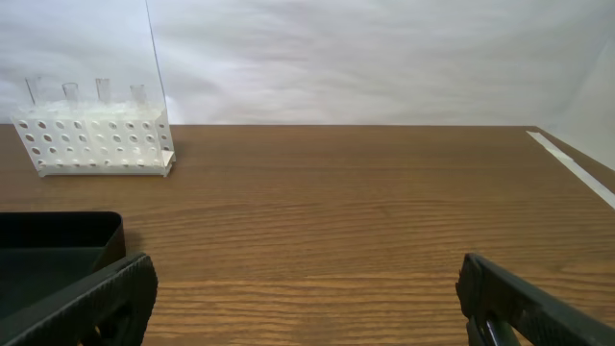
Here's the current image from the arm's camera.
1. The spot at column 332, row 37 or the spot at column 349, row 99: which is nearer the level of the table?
the spot at column 349, row 99
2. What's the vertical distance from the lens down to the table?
24.9cm
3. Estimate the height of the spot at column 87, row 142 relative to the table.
5.3cm
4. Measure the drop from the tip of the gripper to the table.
17.3cm
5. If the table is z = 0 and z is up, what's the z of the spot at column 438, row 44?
16.0cm
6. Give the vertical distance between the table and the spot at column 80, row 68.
10.4cm
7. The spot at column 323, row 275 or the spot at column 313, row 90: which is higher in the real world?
the spot at column 313, row 90
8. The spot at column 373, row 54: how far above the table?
14.0cm
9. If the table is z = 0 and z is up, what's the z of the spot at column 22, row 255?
0.0cm
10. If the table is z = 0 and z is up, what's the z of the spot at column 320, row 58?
12.9cm
